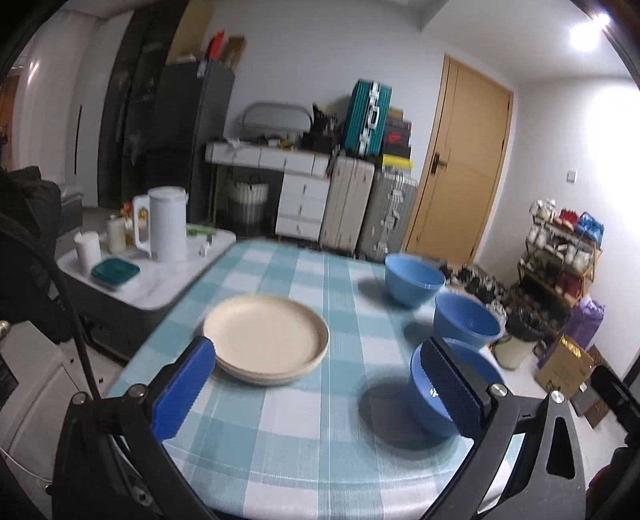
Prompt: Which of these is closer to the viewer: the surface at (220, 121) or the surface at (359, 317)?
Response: surface at (359, 317)

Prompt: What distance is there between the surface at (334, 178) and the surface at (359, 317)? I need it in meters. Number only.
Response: 1.46

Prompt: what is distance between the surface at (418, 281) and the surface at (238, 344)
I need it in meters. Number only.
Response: 0.51

